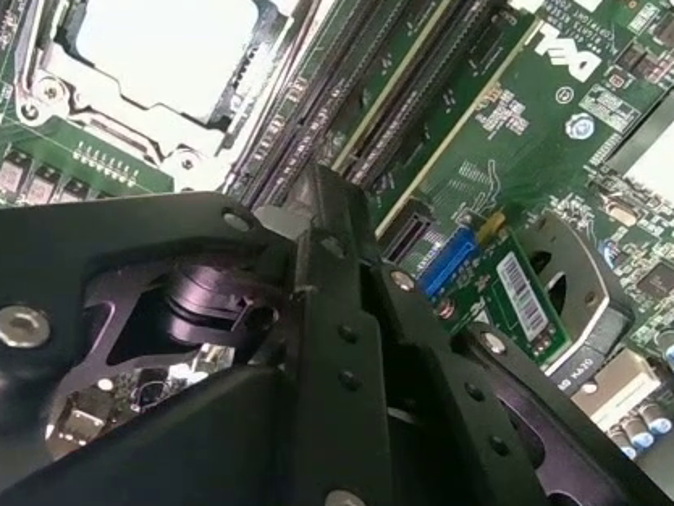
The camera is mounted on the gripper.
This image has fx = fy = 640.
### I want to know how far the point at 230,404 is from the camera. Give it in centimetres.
about 8.1 centimetres

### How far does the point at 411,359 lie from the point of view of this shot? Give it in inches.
about 4.3 inches

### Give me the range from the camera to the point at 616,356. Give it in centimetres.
about 24.5 centimetres

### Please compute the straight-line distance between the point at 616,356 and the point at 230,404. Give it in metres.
about 0.202 metres

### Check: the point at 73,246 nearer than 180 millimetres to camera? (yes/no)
yes

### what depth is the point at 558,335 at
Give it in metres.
about 0.155 metres

